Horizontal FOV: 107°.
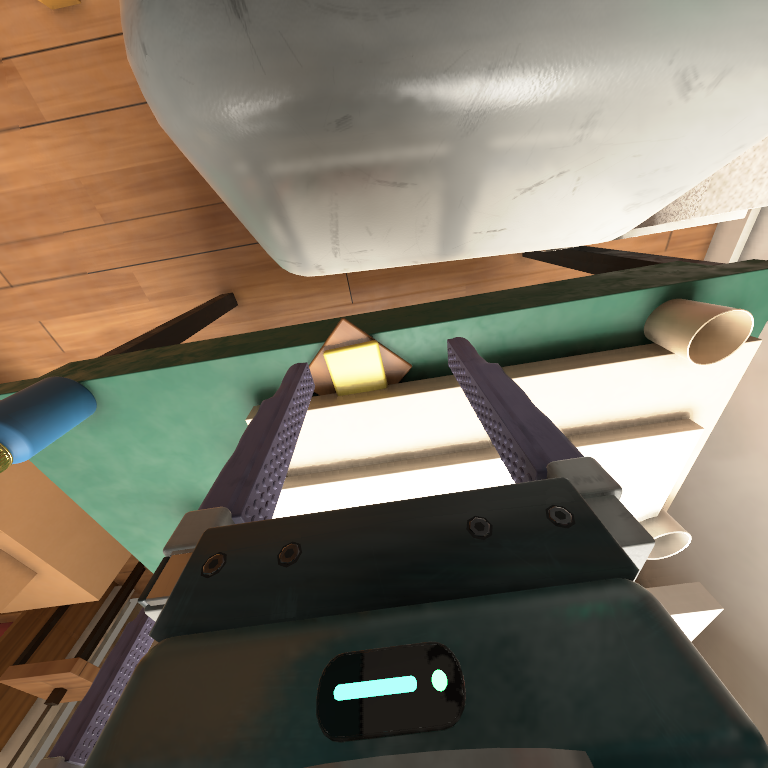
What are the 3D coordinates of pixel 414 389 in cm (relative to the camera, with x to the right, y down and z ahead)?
(4.3, 0.8, 39.6)

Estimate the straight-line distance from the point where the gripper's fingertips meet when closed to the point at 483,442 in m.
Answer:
0.33

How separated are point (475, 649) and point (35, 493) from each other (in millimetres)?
1738

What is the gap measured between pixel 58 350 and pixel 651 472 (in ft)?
6.27

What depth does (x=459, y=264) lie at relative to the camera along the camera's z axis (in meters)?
1.06

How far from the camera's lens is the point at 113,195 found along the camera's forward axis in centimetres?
90.8

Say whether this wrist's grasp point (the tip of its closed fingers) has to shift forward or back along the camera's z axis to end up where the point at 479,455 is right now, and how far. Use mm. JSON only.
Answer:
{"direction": "forward", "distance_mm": 264}

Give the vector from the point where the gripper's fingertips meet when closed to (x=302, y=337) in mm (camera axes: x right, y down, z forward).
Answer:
(-116, -56, 246)

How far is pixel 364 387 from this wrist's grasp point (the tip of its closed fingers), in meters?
0.24

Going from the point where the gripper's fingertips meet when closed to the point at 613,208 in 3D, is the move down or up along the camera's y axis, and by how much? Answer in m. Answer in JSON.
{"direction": "up", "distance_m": 0.039}

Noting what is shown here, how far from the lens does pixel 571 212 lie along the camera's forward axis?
0.08m

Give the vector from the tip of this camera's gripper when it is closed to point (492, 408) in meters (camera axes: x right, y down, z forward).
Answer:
(0.042, 0.021, -0.065)

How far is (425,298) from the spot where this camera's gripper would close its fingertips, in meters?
1.02

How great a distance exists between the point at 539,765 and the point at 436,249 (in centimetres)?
10.7

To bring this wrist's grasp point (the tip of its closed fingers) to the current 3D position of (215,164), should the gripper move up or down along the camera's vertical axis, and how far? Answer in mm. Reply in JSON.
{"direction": "up", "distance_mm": 31}

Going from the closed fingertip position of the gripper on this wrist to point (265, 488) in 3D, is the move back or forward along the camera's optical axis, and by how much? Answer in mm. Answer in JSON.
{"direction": "back", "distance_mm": 74}

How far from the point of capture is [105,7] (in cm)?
71.5

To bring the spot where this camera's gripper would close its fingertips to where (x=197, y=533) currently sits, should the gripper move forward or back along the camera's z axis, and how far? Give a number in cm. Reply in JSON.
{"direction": "back", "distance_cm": 9.7}

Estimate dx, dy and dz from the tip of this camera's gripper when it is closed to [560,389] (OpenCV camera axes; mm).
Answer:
(249, 20, 227)

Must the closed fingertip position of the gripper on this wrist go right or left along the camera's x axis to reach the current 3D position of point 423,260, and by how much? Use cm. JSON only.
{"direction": "right", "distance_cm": 1.7}
